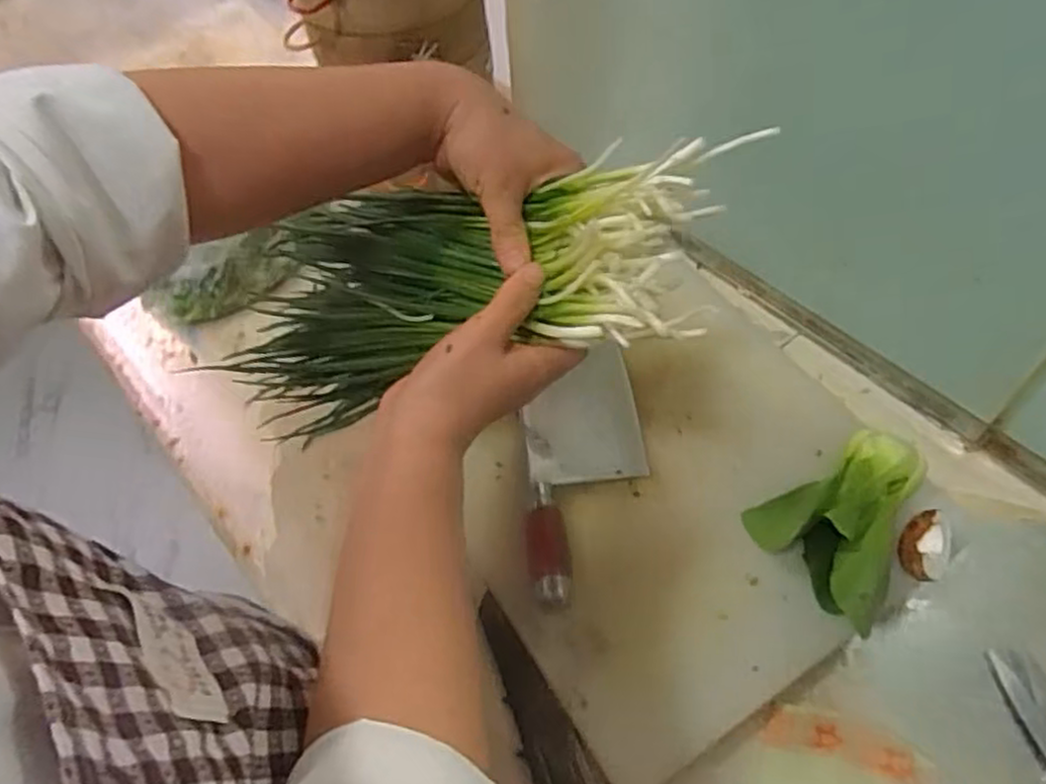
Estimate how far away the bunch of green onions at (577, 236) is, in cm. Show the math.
Opposite edges: (193, 369), (777, 129)
Real size ≈ 39.9 cm
Size in pixels = √((777 - 193)² + (369 - 129)²) = 631 px
Focal length ≈ 730 px
Distance = focal length × real size / size in pixels = 730 × 39.9 / 631 = 46.2 cm
